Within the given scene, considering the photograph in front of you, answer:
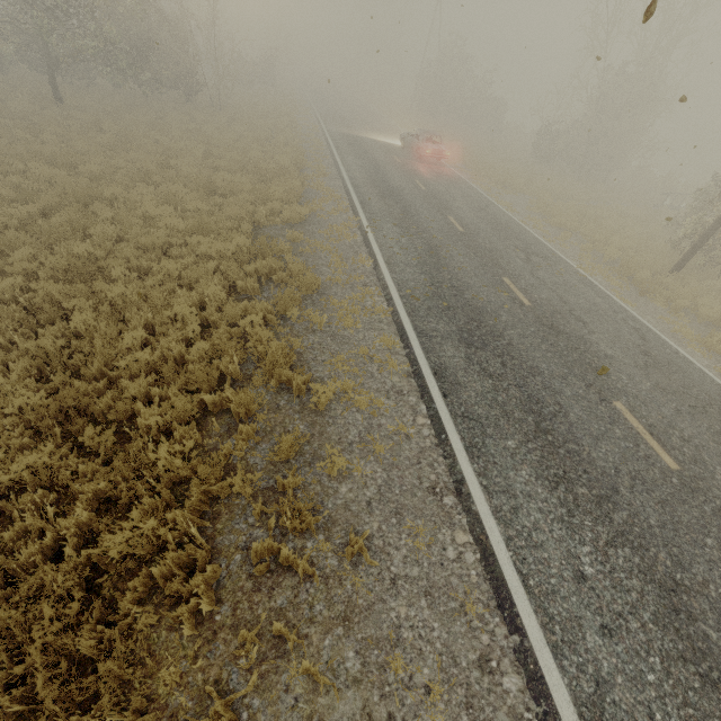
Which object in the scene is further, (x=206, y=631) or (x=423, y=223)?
(x=423, y=223)

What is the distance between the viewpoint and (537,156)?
27.7 metres

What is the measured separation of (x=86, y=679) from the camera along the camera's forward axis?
3.18 m

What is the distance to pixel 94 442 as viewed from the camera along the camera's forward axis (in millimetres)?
4953

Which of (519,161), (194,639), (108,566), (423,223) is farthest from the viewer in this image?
(519,161)

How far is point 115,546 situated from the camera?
12.7 feet

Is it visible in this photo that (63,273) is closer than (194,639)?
No

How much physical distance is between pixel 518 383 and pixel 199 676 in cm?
646

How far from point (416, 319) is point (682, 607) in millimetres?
6257

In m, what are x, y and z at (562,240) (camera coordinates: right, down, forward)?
(8.54, -5.06, 15.22)

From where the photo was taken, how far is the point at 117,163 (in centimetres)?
1358

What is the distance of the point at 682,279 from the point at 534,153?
2010 cm

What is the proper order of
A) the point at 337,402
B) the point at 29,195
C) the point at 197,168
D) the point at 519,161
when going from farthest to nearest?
the point at 519,161 > the point at 197,168 > the point at 29,195 > the point at 337,402

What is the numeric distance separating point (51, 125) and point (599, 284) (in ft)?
72.8

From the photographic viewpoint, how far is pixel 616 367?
8.02 meters

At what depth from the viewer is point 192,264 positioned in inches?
352

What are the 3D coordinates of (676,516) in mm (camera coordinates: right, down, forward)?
(4633, 2287, 5285)

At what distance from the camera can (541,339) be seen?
8422 mm

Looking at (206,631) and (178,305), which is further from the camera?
(178,305)

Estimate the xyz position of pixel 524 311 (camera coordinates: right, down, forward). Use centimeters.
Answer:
(425, -127, 934)

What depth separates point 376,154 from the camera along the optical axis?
21.3 meters
